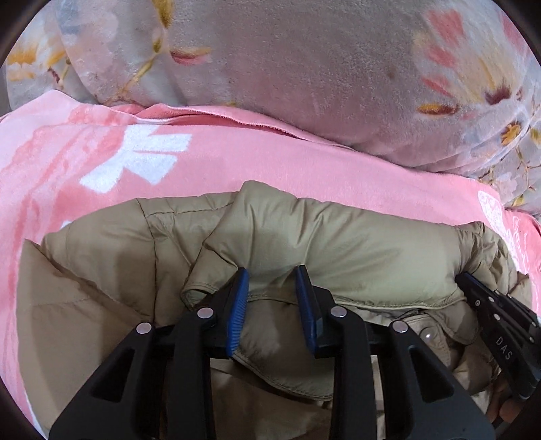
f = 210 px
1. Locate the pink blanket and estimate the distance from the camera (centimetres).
(237, 159), 17.7 centimetres
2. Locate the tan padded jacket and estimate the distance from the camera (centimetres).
(355, 244), 11.2 centimetres
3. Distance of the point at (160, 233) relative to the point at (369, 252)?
Around 12.4 centimetres.
